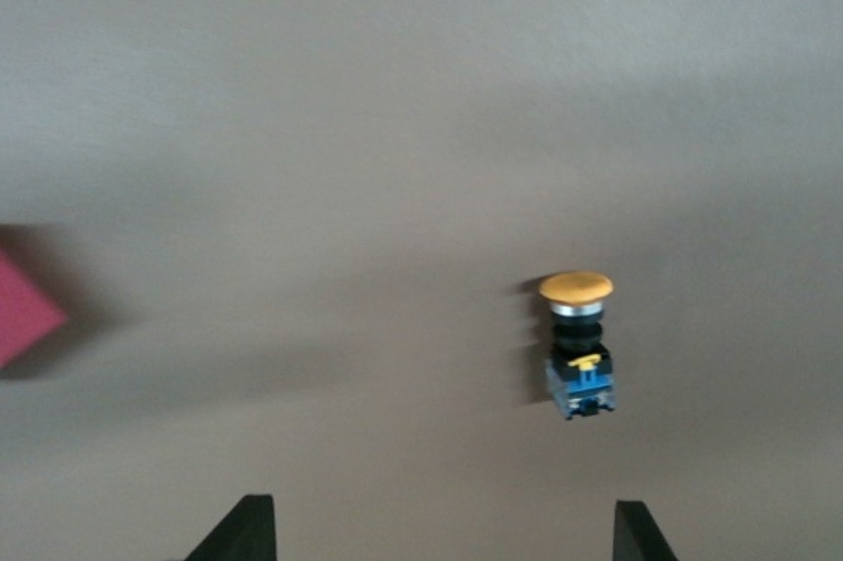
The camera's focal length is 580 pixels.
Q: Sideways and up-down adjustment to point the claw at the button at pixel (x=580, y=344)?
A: 6.4cm to the right and 3.2cm up.
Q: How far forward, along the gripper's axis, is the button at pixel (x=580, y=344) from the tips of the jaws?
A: 15.5cm.
